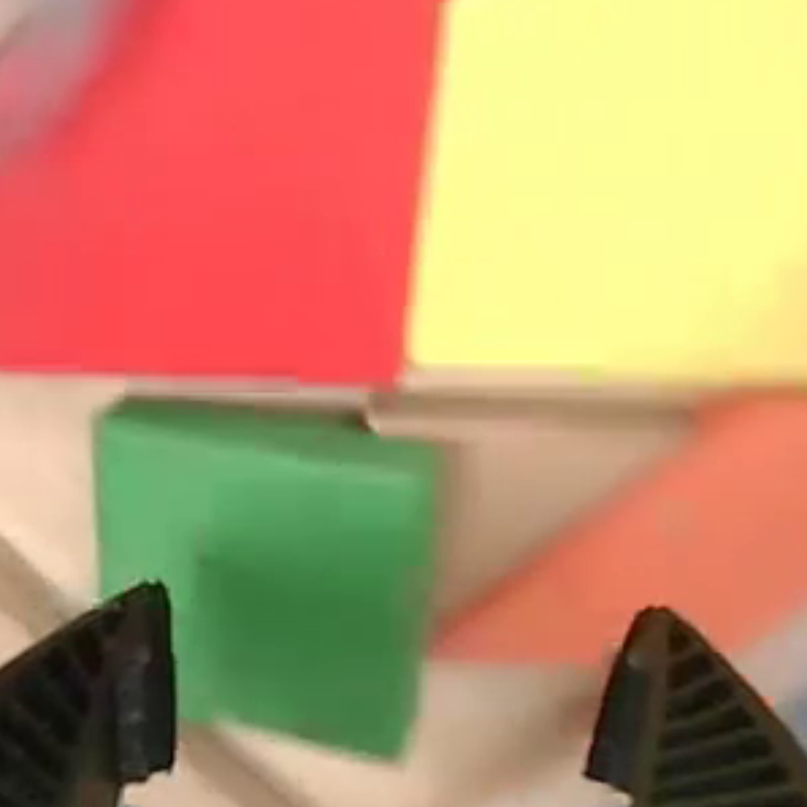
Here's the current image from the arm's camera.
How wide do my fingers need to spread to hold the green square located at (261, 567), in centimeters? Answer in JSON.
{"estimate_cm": 3.6}

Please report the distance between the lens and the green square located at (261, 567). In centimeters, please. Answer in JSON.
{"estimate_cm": 12.8}

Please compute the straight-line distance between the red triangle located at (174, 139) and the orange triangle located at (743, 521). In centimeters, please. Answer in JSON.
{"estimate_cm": 7.2}

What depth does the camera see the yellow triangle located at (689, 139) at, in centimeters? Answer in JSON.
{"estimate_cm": 11.3}

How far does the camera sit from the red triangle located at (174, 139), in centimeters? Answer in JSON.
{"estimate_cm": 11.2}

